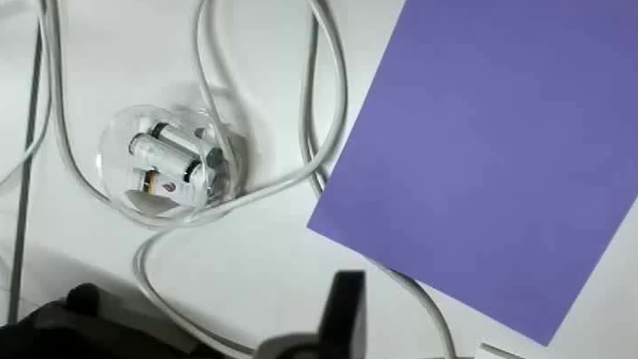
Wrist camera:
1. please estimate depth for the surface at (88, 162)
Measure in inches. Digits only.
29.6
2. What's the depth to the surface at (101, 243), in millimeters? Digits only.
768
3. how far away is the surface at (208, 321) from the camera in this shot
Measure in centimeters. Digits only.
73.6
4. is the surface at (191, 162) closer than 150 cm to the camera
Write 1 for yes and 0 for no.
1
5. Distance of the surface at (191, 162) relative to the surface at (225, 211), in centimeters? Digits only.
7.0
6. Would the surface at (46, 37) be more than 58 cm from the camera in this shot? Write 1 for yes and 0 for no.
1
